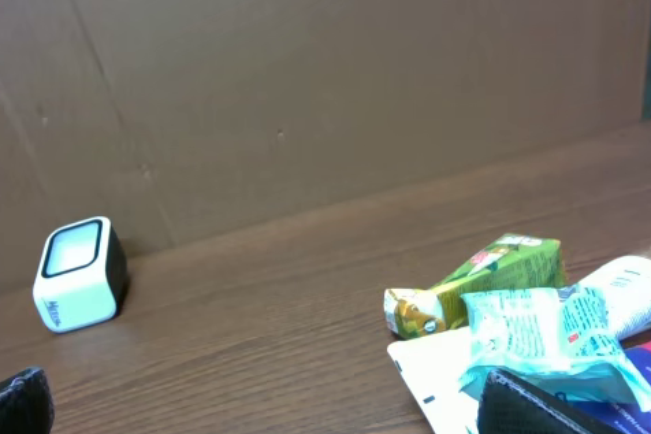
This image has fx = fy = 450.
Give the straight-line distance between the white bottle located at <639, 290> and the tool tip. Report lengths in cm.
28.7 centimetres
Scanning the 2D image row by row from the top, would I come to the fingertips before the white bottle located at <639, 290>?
no
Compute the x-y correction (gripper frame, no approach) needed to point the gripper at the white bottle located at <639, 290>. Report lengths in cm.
right: 22.8 centimetres / down: 7.3 centimetres
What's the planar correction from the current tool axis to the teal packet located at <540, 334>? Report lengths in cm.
right: 14.5 centimetres / down: 7.4 centimetres
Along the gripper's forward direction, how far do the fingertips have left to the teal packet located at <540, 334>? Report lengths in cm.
11.6 centimetres
